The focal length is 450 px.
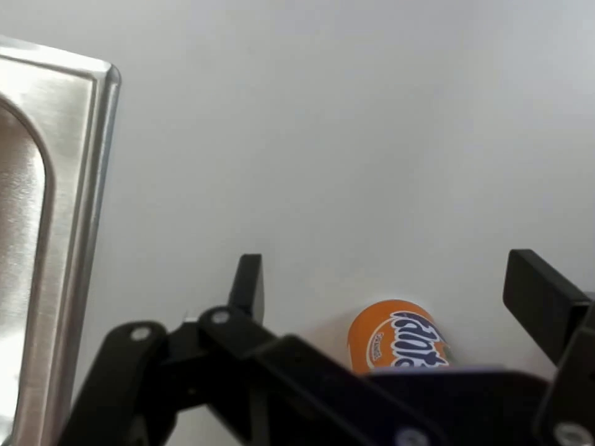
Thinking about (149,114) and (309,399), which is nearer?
(309,399)

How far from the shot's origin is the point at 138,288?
0.288 metres

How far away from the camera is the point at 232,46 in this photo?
10.12 inches

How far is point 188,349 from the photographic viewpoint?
113 millimetres

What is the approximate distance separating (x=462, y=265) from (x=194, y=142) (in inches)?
7.05

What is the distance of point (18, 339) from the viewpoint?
0.297 metres

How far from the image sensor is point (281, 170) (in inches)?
10.65

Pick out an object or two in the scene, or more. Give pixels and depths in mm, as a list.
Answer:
- can (394,339): 240 mm

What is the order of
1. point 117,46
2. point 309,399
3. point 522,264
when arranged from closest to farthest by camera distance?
point 309,399
point 522,264
point 117,46

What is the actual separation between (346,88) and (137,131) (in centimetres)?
12.5

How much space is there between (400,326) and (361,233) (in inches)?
2.36

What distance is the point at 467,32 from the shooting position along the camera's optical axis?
0.829 ft

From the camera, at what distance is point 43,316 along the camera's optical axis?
0.283 metres

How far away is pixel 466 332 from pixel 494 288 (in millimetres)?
33

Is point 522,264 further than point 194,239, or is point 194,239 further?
point 194,239

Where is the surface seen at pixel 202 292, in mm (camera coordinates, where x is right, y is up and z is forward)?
(-60, -44, 288)

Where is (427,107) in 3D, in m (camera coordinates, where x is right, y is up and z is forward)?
(0.075, 0.067, 0.262)

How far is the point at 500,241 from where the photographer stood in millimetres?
277
